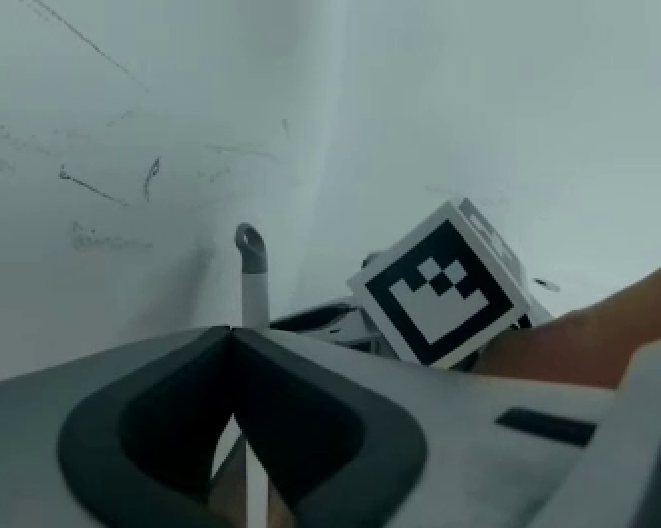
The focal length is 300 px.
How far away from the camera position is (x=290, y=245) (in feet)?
1.819

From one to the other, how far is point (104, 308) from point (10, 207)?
3.01 inches

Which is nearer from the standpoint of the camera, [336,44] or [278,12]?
[278,12]

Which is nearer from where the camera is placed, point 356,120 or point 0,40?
point 0,40

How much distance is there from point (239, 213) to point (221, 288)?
0.075 metres

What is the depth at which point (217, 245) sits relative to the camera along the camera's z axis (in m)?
0.237

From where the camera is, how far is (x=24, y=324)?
0.079m

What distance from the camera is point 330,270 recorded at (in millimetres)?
798

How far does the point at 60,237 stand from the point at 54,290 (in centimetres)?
2.4

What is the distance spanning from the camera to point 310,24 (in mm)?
312

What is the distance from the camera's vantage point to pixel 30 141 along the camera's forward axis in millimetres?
58

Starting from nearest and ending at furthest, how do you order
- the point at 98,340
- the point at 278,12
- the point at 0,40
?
the point at 0,40 < the point at 98,340 < the point at 278,12

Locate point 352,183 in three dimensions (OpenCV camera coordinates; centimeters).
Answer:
(5.7, -18.9, 72.1)

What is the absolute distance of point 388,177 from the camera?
711mm

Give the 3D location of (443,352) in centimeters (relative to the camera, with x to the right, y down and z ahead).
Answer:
(5.3, 4.2, 14.7)

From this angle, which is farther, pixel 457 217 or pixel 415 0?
pixel 415 0

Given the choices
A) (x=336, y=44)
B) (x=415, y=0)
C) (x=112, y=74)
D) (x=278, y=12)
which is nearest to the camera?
(x=112, y=74)

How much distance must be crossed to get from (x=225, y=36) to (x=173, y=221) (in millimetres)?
125

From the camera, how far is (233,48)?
158 mm

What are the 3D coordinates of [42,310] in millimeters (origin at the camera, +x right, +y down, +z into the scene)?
(-109, 27, 86)

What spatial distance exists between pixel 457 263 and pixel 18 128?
180 mm

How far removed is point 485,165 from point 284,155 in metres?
0.545

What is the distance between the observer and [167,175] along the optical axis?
5.48 inches
